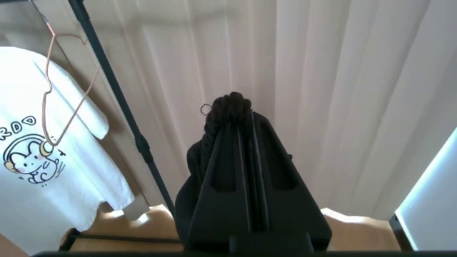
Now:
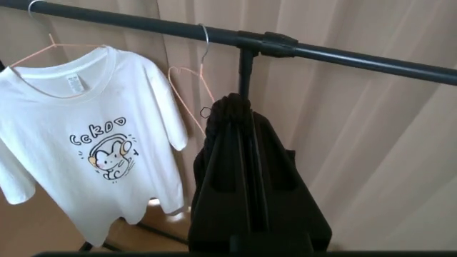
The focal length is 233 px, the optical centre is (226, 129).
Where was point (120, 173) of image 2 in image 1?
[48, 175]
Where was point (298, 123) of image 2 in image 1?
[203, 86]
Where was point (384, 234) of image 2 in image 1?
[319, 171]
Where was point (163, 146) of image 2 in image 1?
[87, 140]
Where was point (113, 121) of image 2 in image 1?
[21, 120]
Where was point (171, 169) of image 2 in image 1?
[104, 163]
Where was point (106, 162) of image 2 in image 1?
[25, 165]
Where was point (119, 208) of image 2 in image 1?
[63, 216]
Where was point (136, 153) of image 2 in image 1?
[62, 154]
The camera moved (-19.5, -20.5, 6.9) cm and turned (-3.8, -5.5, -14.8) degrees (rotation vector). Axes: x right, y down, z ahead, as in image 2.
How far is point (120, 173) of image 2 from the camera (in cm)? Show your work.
Same point in image 1: (48, 175)
Lens distortion: small
Corrected for the turn = (48, 175) rotated by (3.8, 5.5, 14.8) degrees = (78, 116)
Parallax in y = 116 - 173 = -57 px
Pixels from centre = 116 - 129 = -13 px
Depth = (focal length * move down - pixels from centre * move ahead) / parallax = (233 * (-20.5) - (-13) * 6.9) / (-57) = (-4776.5 - (-89.7)) / (-57) = -4686.8 / (-57) = 82.2 cm
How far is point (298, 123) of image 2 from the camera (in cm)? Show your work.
Same point in image 1: (203, 86)
Lens distortion: small
Corrected for the turn = (203, 86) rotated by (3.8, 5.5, 14.8) degrees = (239, 68)
Parallax in x = 239 - 298 = -59 px
Pixels from centre = 239 - 226 = 13 px
Depth = (focal length * move right - pixels from centre * move ahead) / parallax = (233 * (-19.5) - 13 * 6.9) / (-59) = (-4543.5 - 89.7) / (-59) = -4633.2 / (-59) = 78.5 cm
